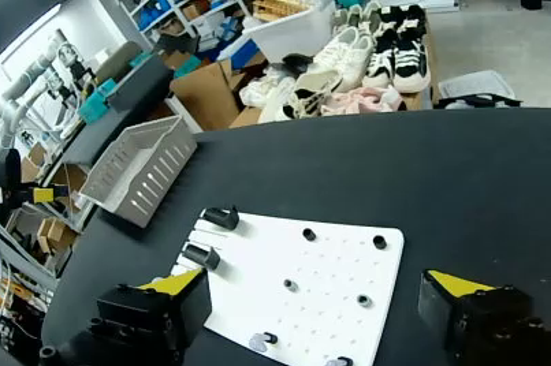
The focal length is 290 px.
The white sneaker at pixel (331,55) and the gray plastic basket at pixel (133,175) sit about 76 centimetres from each other.
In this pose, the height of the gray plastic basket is 8 centimetres.
